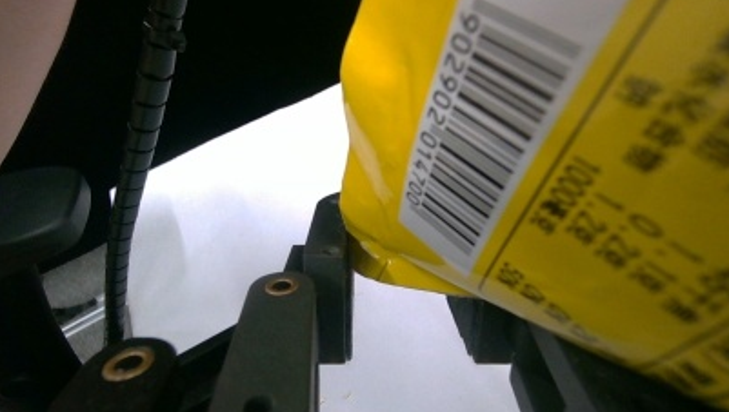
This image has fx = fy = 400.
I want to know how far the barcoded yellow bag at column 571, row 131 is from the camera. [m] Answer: 0.046 metres
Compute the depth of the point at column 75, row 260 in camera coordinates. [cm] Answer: 111.4 centimetres
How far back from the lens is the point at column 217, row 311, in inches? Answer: 10.1 inches
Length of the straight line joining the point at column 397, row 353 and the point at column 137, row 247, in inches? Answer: 8.9 inches
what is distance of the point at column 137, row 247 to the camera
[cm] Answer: 31.1 centimetres
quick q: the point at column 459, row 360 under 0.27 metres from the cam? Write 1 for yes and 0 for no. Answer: 1
